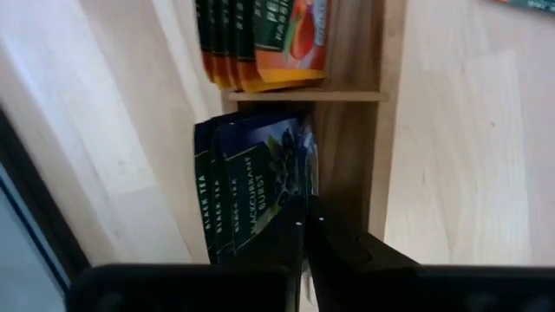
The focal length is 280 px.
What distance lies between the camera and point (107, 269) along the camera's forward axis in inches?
1.35

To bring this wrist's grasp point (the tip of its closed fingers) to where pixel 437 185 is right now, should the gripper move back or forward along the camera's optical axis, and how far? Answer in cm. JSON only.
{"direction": "forward", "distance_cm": 6.2}

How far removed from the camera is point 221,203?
9.7cm

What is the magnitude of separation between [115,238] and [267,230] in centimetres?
20.5

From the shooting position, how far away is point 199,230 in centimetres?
21.0

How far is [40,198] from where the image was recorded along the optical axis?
21.7 centimetres

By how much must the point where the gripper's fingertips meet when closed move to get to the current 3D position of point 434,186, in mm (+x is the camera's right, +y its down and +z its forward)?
(85, -2, 63)

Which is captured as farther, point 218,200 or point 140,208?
point 140,208

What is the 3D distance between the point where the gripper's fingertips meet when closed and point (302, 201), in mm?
13

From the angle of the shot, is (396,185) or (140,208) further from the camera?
(140,208)

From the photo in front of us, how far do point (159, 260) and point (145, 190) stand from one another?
0.201 feet

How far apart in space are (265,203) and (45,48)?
0.193 metres

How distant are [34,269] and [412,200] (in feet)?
0.950

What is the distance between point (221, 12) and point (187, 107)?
4.17 inches

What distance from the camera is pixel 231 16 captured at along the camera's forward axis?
3.40 inches

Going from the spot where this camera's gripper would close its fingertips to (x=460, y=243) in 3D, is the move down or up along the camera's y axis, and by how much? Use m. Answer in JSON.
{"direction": "down", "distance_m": 0.036}

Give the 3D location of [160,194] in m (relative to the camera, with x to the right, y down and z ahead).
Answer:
(-0.088, 0.026, 0.206)

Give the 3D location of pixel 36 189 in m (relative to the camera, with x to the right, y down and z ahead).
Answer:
(-0.189, 0.024, 0.216)

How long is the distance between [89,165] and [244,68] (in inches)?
7.02

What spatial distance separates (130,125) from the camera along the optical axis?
0.193 metres

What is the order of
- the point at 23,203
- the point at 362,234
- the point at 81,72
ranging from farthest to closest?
the point at 23,203 > the point at 81,72 > the point at 362,234

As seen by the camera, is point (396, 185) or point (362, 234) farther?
point (396, 185)

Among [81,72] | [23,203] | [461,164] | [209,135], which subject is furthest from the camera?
[23,203]

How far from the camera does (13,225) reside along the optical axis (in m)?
0.211

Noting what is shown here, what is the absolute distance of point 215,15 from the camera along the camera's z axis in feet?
0.286

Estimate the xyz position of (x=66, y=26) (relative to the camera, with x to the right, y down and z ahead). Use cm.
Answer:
(-13.8, -8.6, 17.9)

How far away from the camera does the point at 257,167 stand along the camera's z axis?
0.104 m
